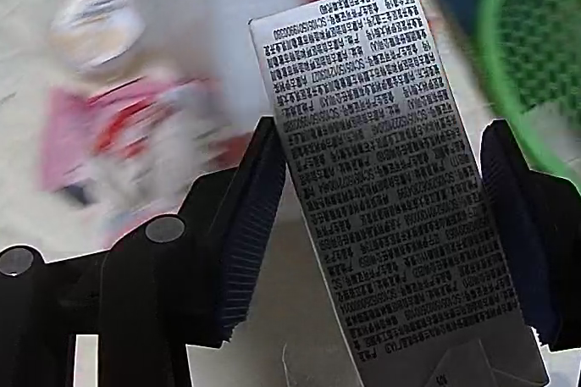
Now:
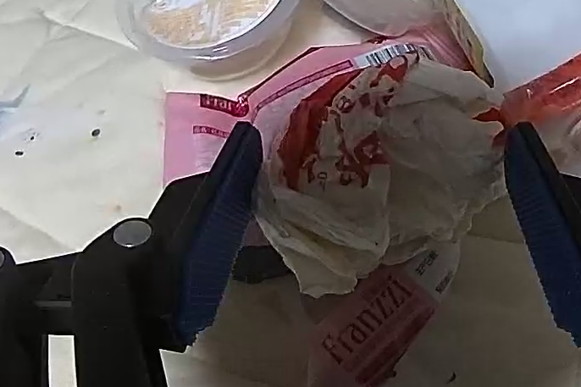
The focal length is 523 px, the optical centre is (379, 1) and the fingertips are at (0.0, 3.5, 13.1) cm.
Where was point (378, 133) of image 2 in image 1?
[145, 140]
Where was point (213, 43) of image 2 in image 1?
[85, 62]
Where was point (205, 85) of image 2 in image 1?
[78, 85]
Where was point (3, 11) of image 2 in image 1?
out of view
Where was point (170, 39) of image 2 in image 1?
[61, 51]
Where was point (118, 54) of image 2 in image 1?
[28, 50]
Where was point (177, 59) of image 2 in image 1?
[63, 65]
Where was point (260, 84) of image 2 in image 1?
[106, 92]
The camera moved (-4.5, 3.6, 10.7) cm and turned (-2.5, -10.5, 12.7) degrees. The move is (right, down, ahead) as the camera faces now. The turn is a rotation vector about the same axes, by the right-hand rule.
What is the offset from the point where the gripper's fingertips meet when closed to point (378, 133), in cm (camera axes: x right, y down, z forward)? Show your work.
In image 1: (145, 140)
Lens distortion: too large to triangulate
Depth by eye ≈ 10.9 cm
Right of the camera = (x - centre x) · depth / focal length = (378 - 379) · 10.9 / 523 = 0.0 cm
Down from the camera = (y - centre y) · depth / focal length = (133 - 1) · 10.9 / 523 = 2.8 cm
From the fingertips = (right, down, depth) - fingertips = (0.0, 2.8, 10.9) - (0.0, 3.5, 13.1) = (0.0, -0.7, -2.2) cm
If I closed now, would that point be between the fingertips? maybe
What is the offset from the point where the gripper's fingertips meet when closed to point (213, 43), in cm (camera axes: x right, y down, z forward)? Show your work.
In image 1: (85, 62)
Lens distortion: too large to triangulate
Depth by eye ≈ 15.8 cm
Right of the camera ≈ -5.2 cm
Down from the camera ≈ 1.3 cm
From the fingertips = (right, down, depth) - fingertips = (-5.2, 1.3, 15.8) - (0.0, 3.5, 13.1) = (-5.2, -2.2, 2.7) cm
If I closed now, would that point be between the fingertips? no
